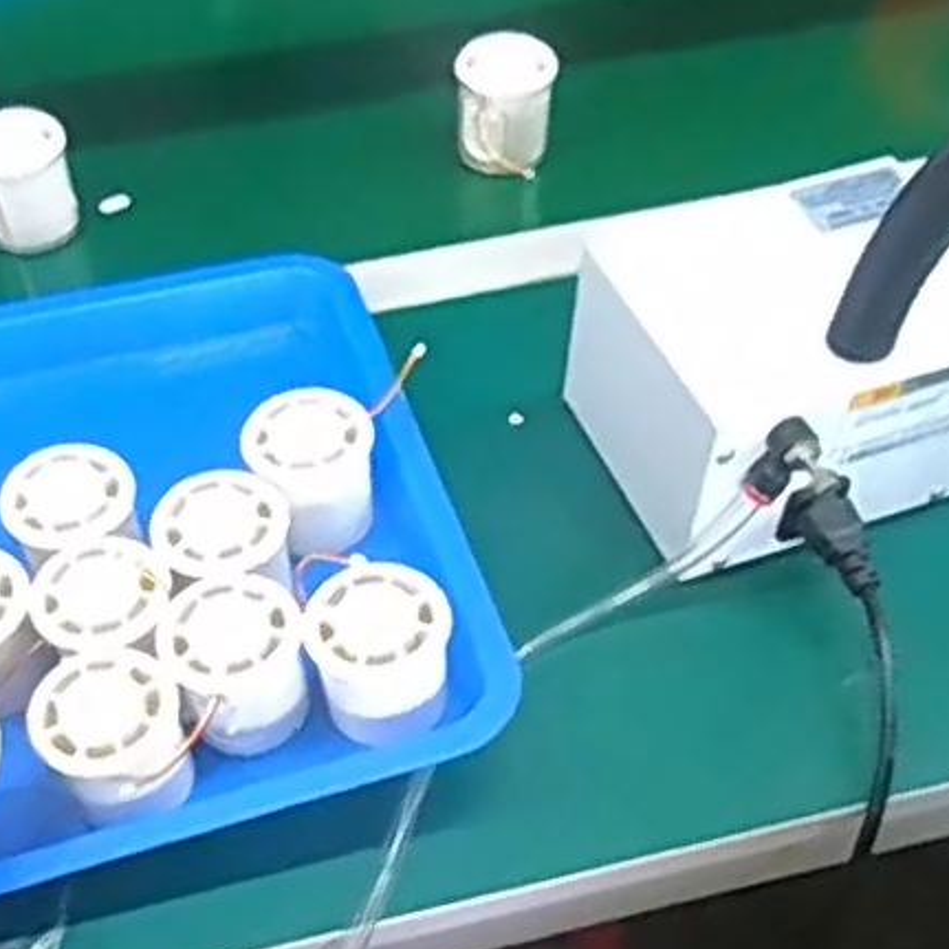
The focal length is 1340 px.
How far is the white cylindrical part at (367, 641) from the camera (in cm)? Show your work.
Edge pixels: (372, 562), (372, 746)
Physical size ≈ 7.6 cm
Size in the image = 746 − 562 = 184 px
Distance from the camera = focal length × physical size / size in the image = 1340 × 7.6 / 184 = 55.3 cm
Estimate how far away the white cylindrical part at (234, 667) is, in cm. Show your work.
Edge pixels: (238, 576), (238, 759)
Physical size ≈ 7.6 cm
Size in the image = 759 − 576 = 183 px
Distance from the camera = focal length × physical size / size in the image = 1340 × 7.6 / 183 = 55.7 cm
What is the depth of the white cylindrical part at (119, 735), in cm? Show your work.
Edge pixels: (111, 646), (111, 821)
Physical size ≈ 7.0 cm
Size in the image = 821 − 646 = 175 px
Distance from the camera = focal length × physical size / size in the image = 1340 × 7.0 / 175 = 53.6 cm
